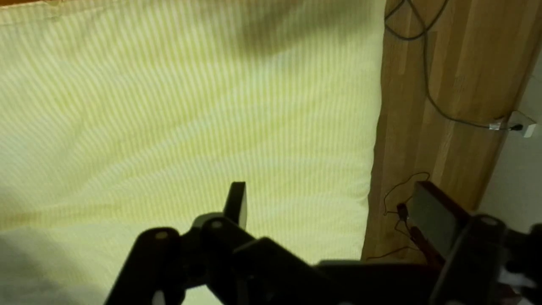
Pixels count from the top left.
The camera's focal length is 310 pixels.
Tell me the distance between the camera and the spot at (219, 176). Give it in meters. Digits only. 0.473
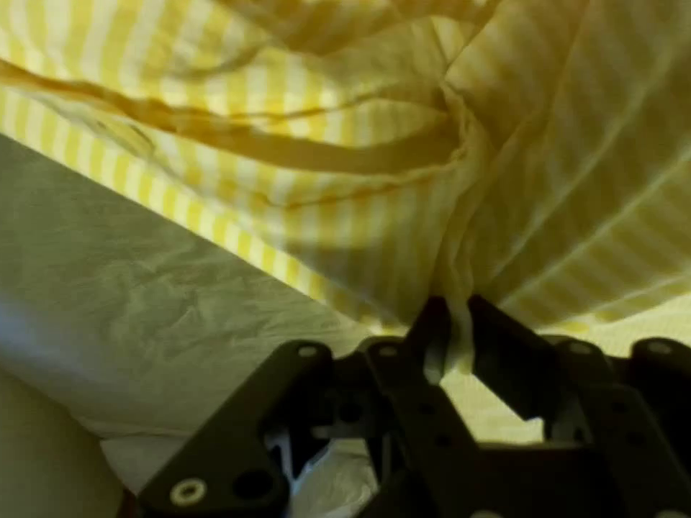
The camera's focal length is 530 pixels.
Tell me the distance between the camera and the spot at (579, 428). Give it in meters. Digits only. 0.094
